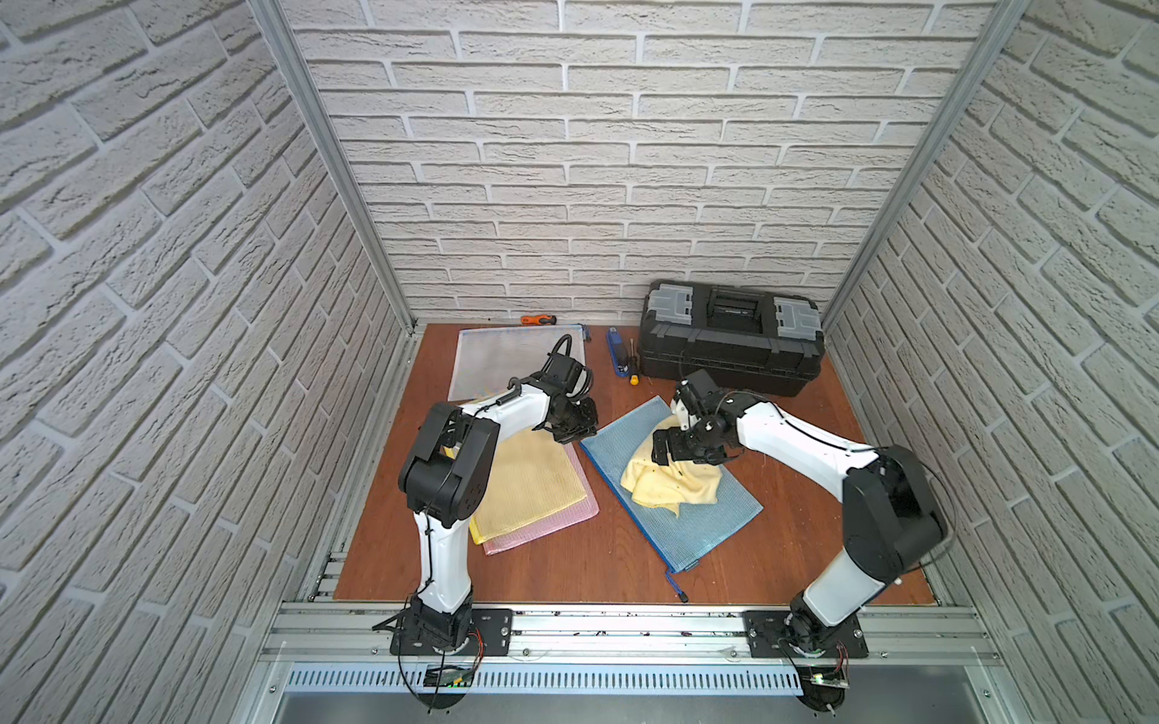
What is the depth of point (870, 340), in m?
1.079
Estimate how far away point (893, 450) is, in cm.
49.6
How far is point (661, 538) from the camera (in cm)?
86.4
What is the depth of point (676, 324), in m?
0.986
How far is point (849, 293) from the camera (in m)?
1.146
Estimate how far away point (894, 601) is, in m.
0.800
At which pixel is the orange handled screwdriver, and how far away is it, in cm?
(539, 319), 123.1 cm
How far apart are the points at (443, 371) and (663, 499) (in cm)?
62.5
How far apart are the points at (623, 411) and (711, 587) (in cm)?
41.1
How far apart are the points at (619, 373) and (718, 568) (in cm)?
49.7
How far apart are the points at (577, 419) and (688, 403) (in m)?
0.230
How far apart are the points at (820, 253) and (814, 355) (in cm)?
31.2
